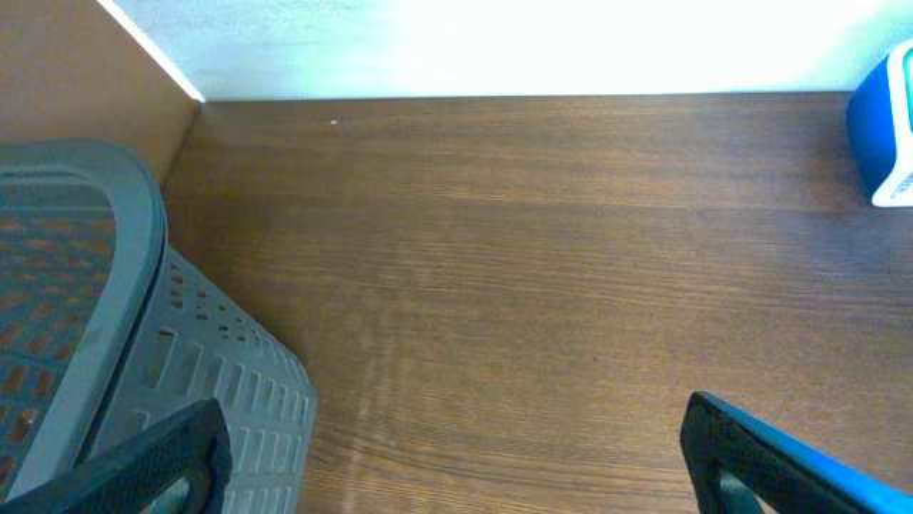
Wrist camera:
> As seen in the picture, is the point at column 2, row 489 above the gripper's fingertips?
No.
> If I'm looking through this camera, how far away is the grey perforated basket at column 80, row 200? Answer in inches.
Around 9.8in.
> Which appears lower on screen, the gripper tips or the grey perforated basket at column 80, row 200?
The gripper tips are lower in the photo.
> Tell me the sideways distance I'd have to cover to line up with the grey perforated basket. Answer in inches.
8.1in left, roughly.
